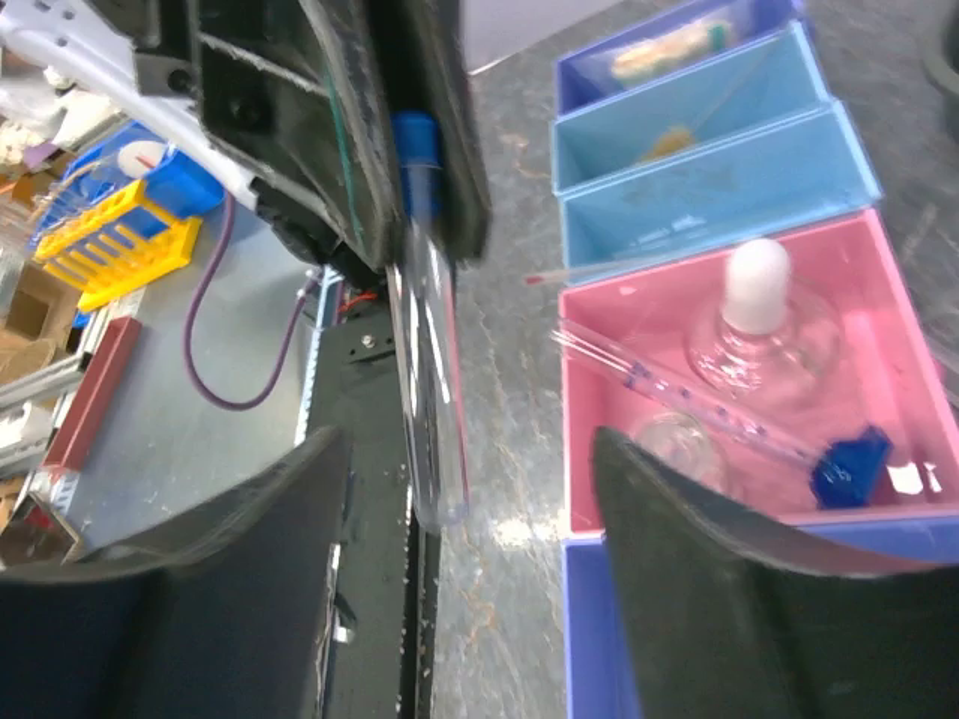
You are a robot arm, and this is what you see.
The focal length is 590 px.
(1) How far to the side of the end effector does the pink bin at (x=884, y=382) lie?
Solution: 8.7 inches to the right
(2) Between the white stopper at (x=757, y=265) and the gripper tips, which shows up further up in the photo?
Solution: the white stopper at (x=757, y=265)
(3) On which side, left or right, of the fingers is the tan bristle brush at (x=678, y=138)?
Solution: right
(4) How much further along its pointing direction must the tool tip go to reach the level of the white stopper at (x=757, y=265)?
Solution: 4.6 inches
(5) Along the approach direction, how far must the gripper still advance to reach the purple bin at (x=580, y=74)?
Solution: 15.1 inches
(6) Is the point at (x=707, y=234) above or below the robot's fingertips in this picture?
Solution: above
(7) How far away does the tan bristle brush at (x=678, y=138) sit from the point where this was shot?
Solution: 16.1 inches
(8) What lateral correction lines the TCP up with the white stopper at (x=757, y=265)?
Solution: 5.0 inches to the right
